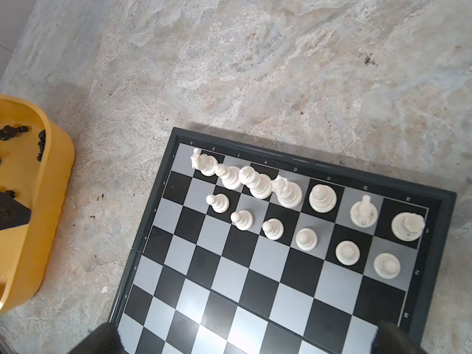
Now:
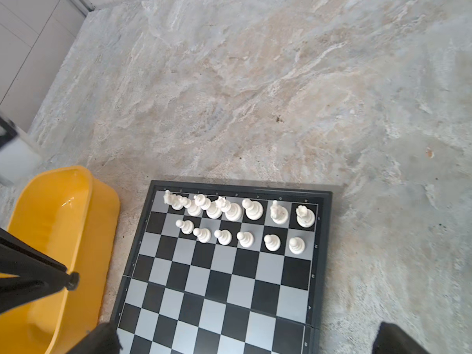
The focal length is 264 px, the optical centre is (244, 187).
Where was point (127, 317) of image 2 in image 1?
[135, 303]
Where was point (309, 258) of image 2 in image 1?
[404, 288]
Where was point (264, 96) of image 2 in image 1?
[348, 21]
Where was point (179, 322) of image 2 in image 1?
[201, 327]
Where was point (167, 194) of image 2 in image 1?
[196, 153]
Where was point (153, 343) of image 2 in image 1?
[166, 344]
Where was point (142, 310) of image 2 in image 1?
[155, 299]
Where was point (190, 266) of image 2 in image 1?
[221, 258]
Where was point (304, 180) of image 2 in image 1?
[400, 163]
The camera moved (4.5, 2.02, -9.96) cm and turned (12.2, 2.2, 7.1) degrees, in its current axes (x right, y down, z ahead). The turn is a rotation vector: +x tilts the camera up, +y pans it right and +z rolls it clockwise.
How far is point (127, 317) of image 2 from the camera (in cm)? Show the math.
In image 1: (135, 303)
Lens distortion: small, but non-square pixels can throw off triangulation
Depth by eye ≈ 32.3 cm
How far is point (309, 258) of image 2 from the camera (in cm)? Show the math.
In image 1: (404, 288)
Lens distortion: small, but non-square pixels can throw off triangulation
Depth by eye ≈ 26.6 cm
